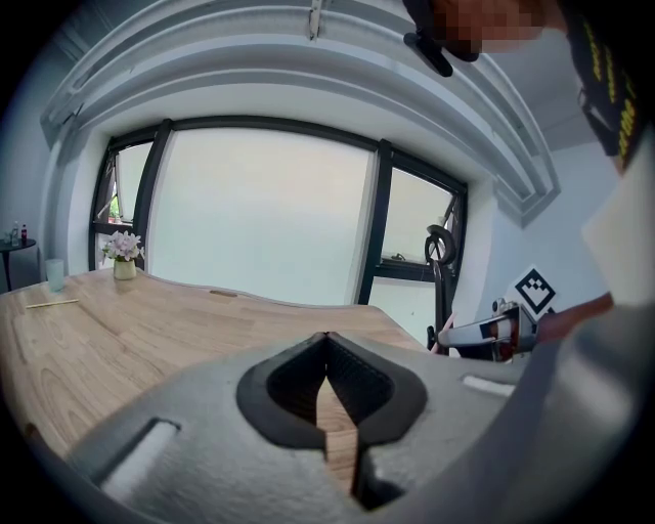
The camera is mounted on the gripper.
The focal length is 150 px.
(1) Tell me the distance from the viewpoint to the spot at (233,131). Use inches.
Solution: 31.5
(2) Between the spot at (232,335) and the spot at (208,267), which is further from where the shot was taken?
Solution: spot at (208,267)
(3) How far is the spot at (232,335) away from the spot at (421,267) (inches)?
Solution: 48.8
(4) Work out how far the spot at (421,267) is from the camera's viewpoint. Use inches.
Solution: 42.9
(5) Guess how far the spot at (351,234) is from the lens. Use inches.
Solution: 40.4
